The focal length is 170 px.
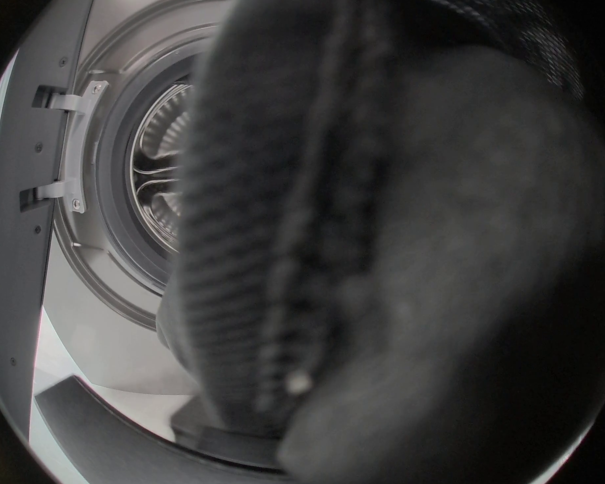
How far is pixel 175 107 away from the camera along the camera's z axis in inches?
11.15

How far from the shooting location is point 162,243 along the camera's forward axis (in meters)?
0.203

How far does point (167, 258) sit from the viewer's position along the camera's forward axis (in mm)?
195

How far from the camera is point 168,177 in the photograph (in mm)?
341

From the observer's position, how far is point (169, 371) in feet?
0.690

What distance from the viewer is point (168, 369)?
20.7 cm

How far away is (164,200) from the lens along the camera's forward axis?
0.364 m

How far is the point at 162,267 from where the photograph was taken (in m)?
0.170

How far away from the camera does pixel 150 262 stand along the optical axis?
0.155 metres
